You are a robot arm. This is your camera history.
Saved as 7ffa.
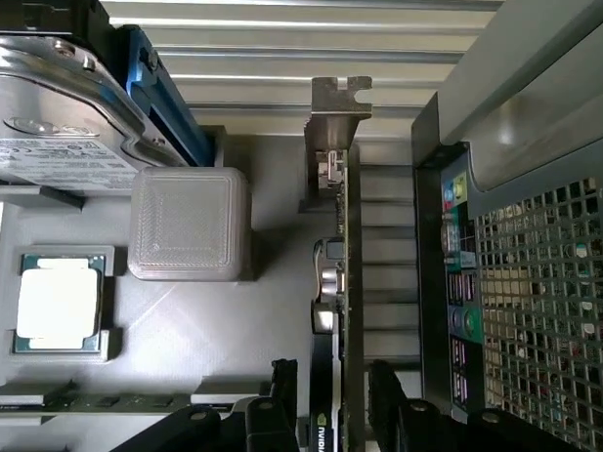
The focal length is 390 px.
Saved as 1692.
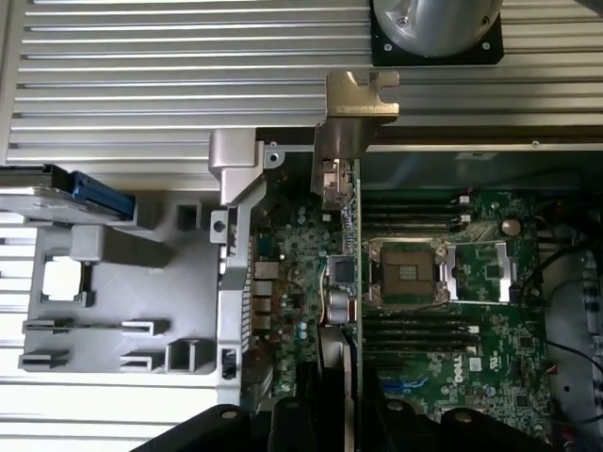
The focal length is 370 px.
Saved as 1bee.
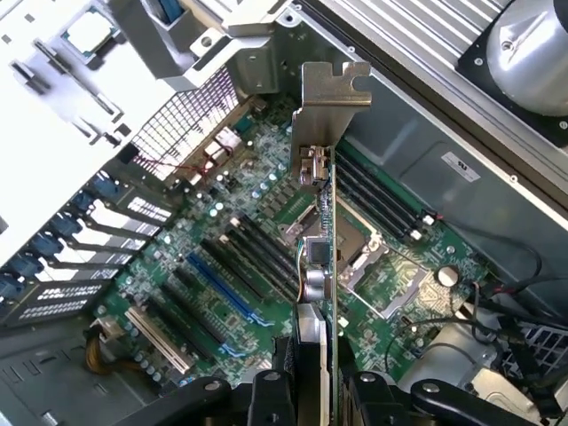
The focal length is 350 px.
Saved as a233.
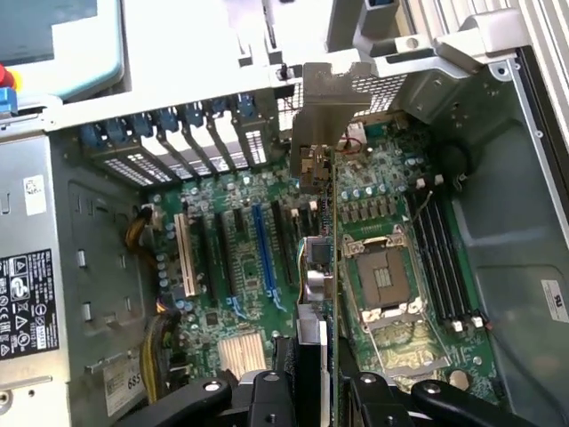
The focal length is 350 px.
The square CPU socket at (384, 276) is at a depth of 36.5 cm.
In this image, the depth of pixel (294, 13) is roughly 43.3 cm.
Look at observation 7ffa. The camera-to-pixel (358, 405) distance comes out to 22.1 cm.
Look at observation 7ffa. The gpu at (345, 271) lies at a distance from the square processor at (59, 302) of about 16.5 cm.
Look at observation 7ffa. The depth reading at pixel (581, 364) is 11.6 cm.
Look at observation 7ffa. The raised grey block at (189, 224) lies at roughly 9.3 cm from the camera.
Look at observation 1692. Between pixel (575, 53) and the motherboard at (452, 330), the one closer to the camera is the motherboard at (452, 330).
